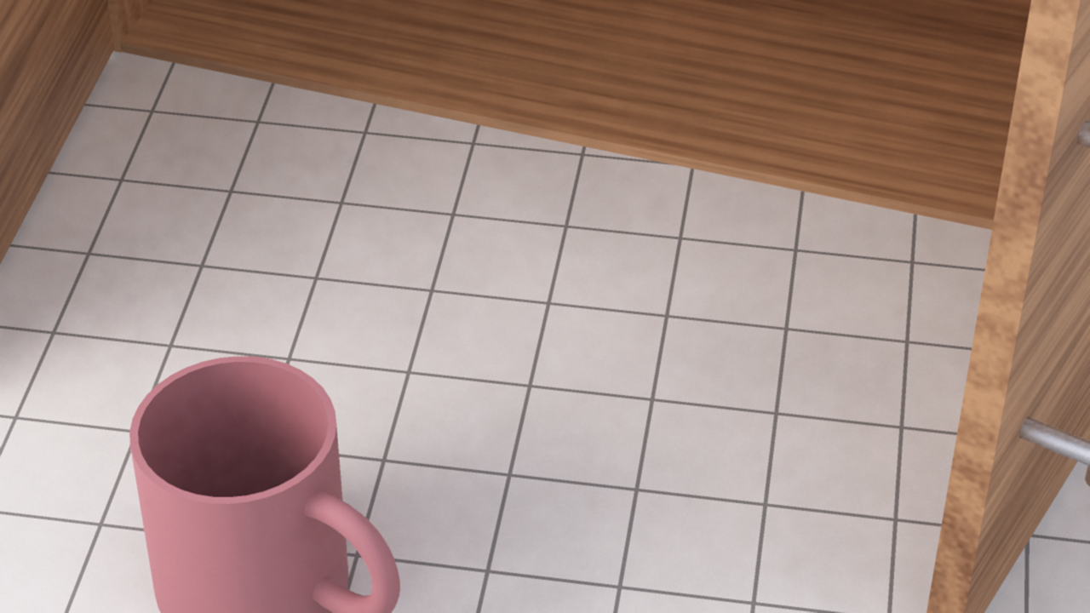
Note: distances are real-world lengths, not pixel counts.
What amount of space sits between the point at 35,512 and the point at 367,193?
0.226m

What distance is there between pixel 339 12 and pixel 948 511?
1.518 feet

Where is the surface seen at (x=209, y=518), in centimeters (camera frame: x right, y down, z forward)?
(-11.6, 7.3, 83.1)

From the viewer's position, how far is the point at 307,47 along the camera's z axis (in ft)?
3.756

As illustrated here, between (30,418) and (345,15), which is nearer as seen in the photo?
(30,418)

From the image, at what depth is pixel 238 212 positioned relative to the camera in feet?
3.493

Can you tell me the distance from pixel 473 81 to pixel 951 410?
0.290 meters

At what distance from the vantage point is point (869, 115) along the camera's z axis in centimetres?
110.8

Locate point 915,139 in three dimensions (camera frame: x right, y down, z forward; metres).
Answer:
(0.169, -0.076, 1.095)

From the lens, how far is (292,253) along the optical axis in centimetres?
104.5

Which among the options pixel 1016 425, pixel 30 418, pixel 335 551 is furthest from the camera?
pixel 30 418

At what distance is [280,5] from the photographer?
1170 millimetres

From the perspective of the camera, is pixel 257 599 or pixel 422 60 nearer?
pixel 257 599

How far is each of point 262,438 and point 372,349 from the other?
10.7 cm

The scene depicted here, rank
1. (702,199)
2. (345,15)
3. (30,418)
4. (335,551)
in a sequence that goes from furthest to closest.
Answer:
(345,15) → (702,199) → (30,418) → (335,551)

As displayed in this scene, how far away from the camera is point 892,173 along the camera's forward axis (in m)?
1.077

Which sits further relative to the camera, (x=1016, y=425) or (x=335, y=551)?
(x=335, y=551)

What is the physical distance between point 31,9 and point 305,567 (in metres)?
0.310

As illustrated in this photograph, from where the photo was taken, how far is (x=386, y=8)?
1168mm

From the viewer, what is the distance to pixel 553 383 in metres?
0.986

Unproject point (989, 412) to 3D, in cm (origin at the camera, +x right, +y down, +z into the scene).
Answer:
(14.7, 3.5, 79.4)

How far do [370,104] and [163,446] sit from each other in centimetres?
28.7

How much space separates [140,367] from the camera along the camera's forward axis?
3.255ft
